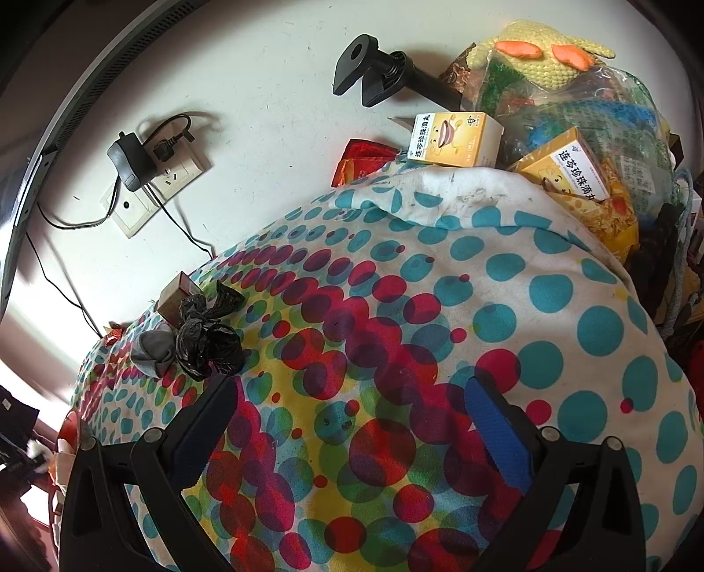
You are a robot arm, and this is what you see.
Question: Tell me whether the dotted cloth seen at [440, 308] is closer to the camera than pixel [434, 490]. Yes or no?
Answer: no

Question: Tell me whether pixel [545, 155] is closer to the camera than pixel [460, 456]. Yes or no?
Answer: no

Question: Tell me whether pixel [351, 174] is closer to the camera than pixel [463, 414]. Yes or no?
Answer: no

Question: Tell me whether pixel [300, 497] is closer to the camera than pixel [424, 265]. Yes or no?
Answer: yes

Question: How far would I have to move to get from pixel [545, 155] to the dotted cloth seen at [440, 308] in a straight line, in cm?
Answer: They're about 14 centimeters apart.

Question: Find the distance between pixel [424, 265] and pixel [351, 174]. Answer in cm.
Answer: That's roughly 21 centimeters.

